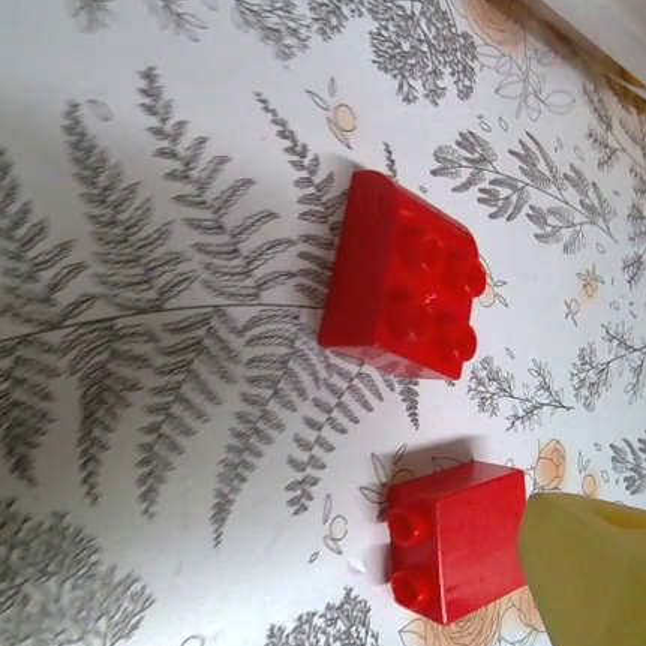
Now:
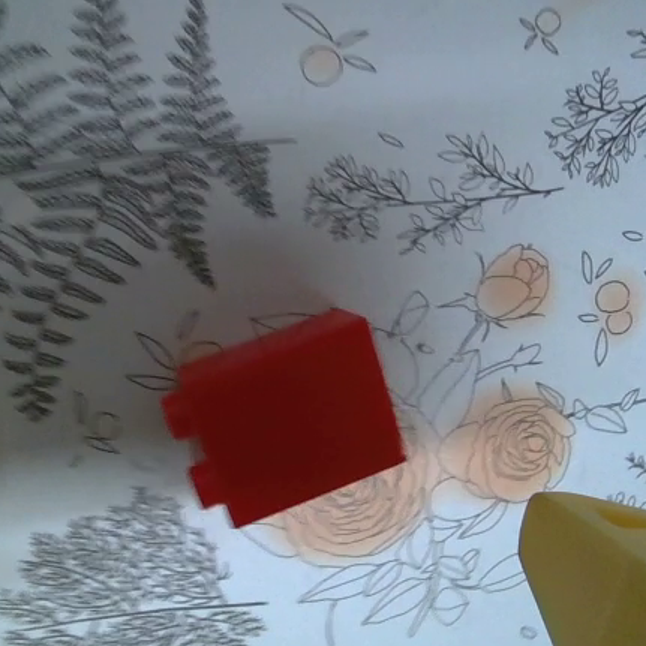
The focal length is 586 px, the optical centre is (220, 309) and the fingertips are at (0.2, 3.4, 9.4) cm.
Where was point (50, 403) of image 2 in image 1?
[309, 501]
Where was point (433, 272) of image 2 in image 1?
[519, 447]
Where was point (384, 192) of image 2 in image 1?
[503, 386]
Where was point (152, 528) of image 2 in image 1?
[348, 628]
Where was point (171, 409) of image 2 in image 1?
[395, 519]
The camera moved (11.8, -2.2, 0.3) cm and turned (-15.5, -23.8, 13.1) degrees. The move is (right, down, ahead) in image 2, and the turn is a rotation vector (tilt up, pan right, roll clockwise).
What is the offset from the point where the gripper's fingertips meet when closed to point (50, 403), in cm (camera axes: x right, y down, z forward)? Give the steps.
Same point in image 1: (309, 501)
Lens distortion: small
Corrected for the turn = (309, 501) rotated by (15.5, 23.8, -13.1) degrees = (610, 295)
Shift in x = 610 − 50 = 560 px
Pixels from centre = 610 − 220 = 390 px
Depth = (focal length × move right − pixels from centre × move ahead) ÷ shift = (586 × 11.8 − 390 × 0.3) ÷ 560 = (6914.8 − 117) ÷ 560 = 6797.8 ÷ 560 = 12.1 cm
Right of the camera = (x − centre x) × depth ÷ focal length = (50 − 220) × 12.1 ÷ 586 = -3.5 cm
Down from the camera = (y − centre y) × depth ÷ focal length = (403 − 309) × 12.1 ÷ 586 = 1.9 cm
Offset = (right, down, depth) − fingertips = (-3.5, 1.9, 12.1) − (0.2, 3.4, 9.4) = (-3.7, -1.5, 2.7) cm
Between the fingers? no
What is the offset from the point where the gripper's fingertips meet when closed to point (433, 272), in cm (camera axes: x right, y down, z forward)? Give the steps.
Same point in image 1: (519, 447)
Lens distortion: small
Corrected for the turn = (519, 447) rotated by (15.5, 23.8, -13.1) degrees = (946, 173)
Shift in x = 946 − 433 = 513 px
Pixels from centre = 946 − 220 = 726 px
Depth = (focal length × move right − pixels from centre × move ahead) ÷ shift = (586 × 11.8 − 726 × 0.3) ÷ 513 = (6914.8 − 217.8) ÷ 513 = 6697 ÷ 513 = 13.1 cm
Right of the camera = (x − centre x) × depth ÷ focal length = (433 − 220) × 13.1 ÷ 586 = 4.8 cm
Down from the camera = (y − centre y) × depth ÷ focal length = (272 − 309) × 13.1 ÷ 586 = -0.8 cm
Offset = (right, down, depth) − fingertips = (4.8, -0.8, 13.1) − (0.2, 3.4, 9.4) = (4.6, -4.2, 3.7) cm
Between the fingers? no
